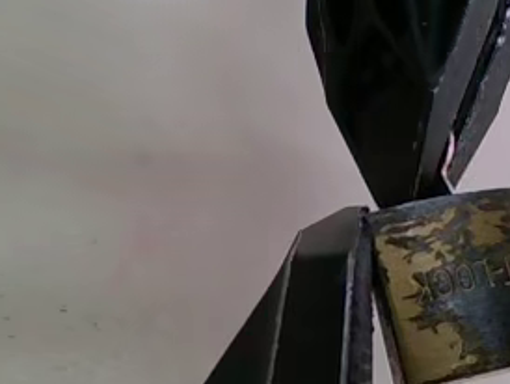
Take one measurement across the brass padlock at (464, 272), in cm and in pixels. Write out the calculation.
Physical size ≈ 2.3 cm
Opposite edges: (447, 196), (487, 372)
Size in pixels = √((487 − 447)² + (372 − 196)²) = 180 px
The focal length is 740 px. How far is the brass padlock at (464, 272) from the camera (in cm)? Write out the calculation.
Depth = focal length × physical size / size in pixels = 740 × 2.3 / 180 = 9.5 cm
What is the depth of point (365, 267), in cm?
9.0
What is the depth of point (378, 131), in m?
0.110
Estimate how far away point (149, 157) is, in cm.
16.9
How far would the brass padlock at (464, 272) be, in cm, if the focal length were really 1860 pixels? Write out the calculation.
Depth = focal length × physical size / size in pixels = 1860 × 2.3 / 180 = 23.8 cm
